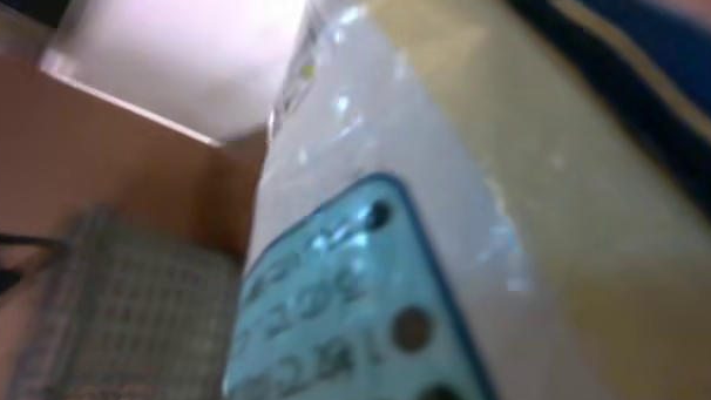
Operator: Report the point-to-point distance between the surface at (39,175) and the surface at (20,70).
Robot: It comes to 212 millimeters.
Operator: How far away does the surface at (83,235) sit from the point where this was shot?
Robot: The camera is 517 millimeters from the surface at (83,235).
Operator: Give me the range from the camera to the surface at (83,46).
Robot: 728 millimeters from the camera.
